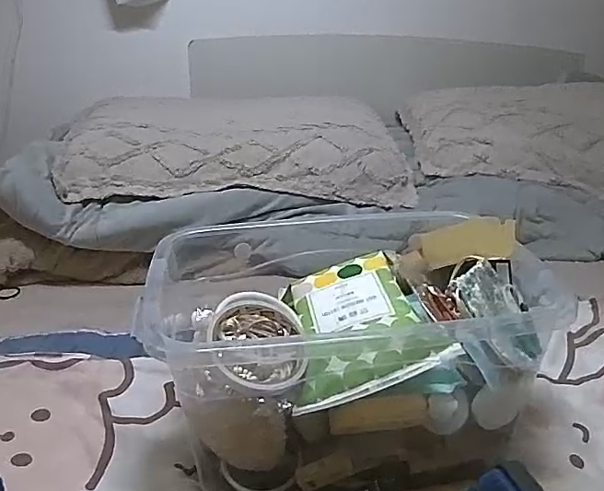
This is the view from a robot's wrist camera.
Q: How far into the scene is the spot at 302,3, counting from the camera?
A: 1348 mm.
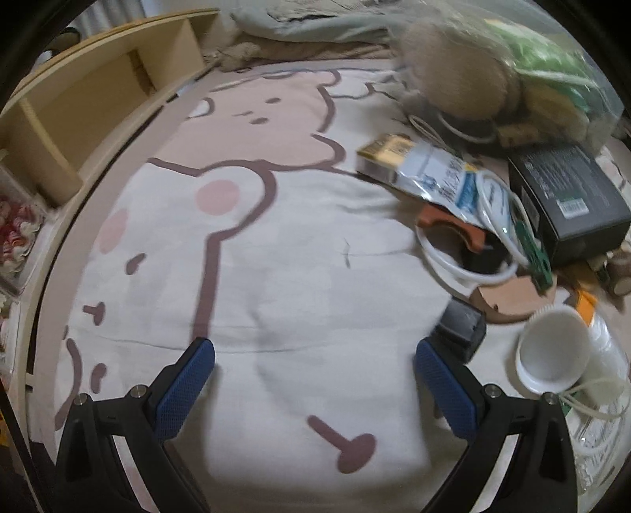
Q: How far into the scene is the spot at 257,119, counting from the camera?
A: 278 mm.
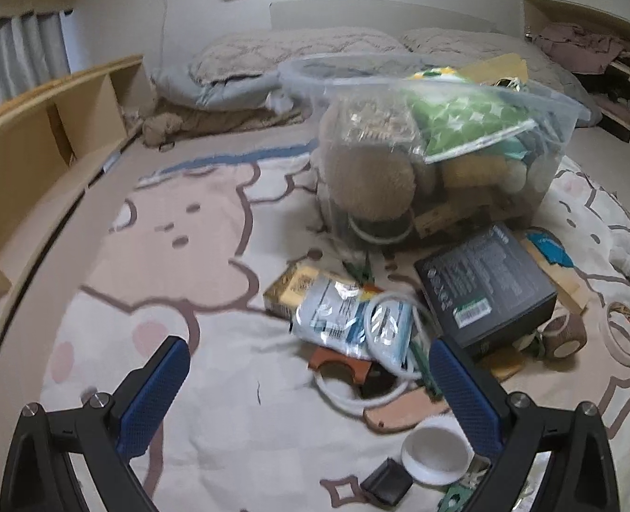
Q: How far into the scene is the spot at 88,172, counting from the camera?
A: 577 mm.
